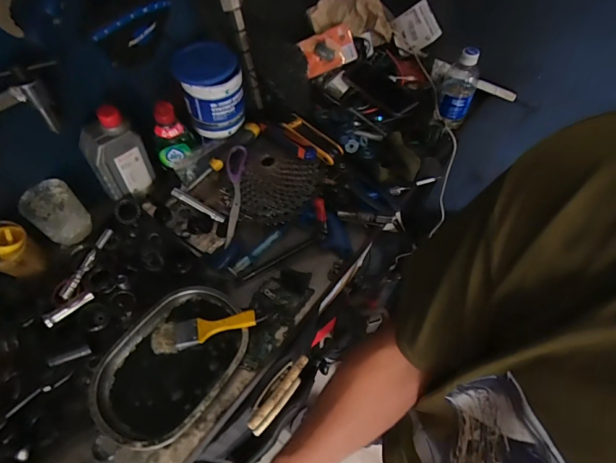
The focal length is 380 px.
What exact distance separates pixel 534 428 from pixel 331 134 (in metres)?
0.600

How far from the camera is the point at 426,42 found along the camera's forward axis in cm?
83.5

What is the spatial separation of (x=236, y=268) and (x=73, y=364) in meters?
0.260

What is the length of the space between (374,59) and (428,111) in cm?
16.8

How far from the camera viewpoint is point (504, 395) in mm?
250

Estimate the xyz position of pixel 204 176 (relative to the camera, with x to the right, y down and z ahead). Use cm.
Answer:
(-18.8, -10.1, 69.9)

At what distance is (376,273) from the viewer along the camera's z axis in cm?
129.0

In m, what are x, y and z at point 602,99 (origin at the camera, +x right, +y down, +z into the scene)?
(0.651, -0.291, 0.851)

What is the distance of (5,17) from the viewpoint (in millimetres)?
433

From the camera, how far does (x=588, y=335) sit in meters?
0.182

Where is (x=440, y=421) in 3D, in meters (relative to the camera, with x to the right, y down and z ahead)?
(0.129, 0.185, 0.374)

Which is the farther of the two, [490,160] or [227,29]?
[490,160]

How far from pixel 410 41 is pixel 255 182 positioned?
0.488 meters

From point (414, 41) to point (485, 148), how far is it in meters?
0.340

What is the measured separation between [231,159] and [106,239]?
9.82 inches

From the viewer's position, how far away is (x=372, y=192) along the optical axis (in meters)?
0.693

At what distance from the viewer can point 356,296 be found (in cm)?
142.5

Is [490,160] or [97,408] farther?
[490,160]

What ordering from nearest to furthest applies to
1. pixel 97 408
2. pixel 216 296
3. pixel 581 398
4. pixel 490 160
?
pixel 581 398 → pixel 97 408 → pixel 216 296 → pixel 490 160

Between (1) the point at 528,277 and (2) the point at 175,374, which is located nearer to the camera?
(1) the point at 528,277

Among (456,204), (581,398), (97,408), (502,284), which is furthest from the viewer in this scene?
(456,204)

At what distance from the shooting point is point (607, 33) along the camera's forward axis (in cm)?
71.4

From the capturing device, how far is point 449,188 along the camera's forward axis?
1.151 metres
